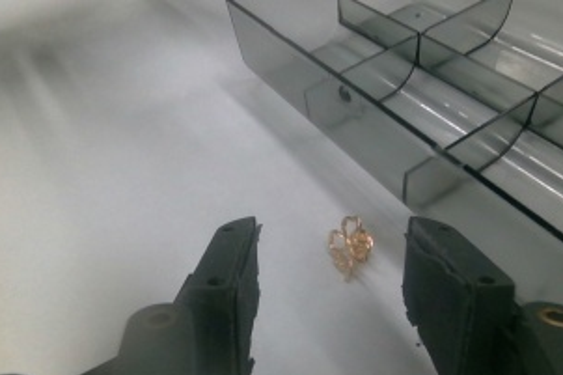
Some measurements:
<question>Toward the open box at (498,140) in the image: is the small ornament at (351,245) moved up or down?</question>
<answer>Up.</answer>
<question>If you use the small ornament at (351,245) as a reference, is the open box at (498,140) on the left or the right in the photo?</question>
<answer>Right.</answer>
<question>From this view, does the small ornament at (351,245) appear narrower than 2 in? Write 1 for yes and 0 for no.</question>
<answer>1</answer>
